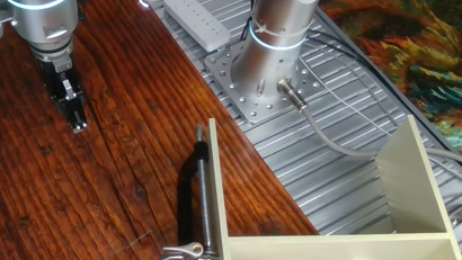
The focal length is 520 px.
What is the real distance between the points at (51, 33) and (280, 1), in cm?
48.4
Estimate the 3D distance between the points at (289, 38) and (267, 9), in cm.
8.4
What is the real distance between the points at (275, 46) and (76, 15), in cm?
49.7
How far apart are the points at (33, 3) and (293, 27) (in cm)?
57.3
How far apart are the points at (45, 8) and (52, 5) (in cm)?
1.0
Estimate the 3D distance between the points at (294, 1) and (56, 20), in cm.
49.2
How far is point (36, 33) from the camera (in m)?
0.752
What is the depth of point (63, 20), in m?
0.750
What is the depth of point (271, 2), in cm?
102.5
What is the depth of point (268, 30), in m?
1.077
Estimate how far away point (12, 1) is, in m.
0.710
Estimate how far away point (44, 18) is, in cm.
72.8
